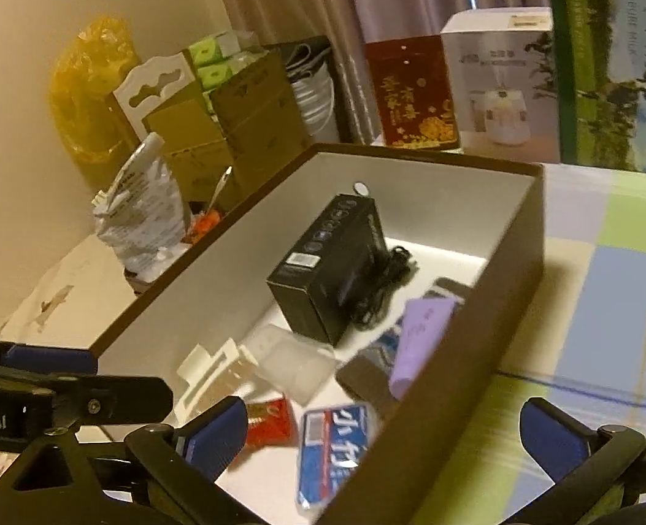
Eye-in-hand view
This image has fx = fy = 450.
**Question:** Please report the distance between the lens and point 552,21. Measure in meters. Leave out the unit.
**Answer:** 0.403

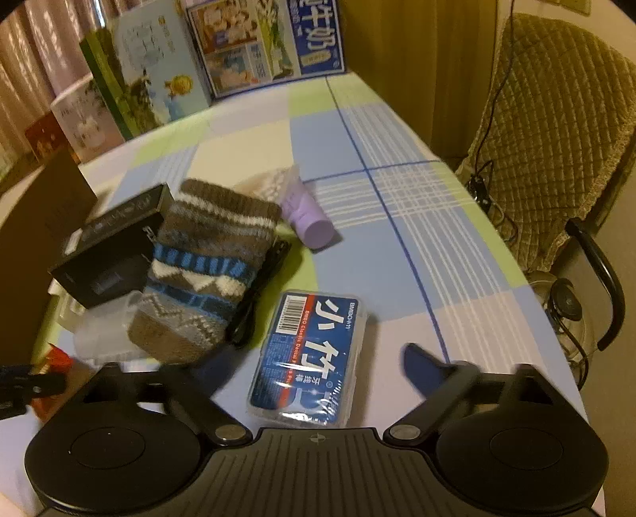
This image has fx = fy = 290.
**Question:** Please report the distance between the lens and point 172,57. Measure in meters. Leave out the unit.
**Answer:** 0.391

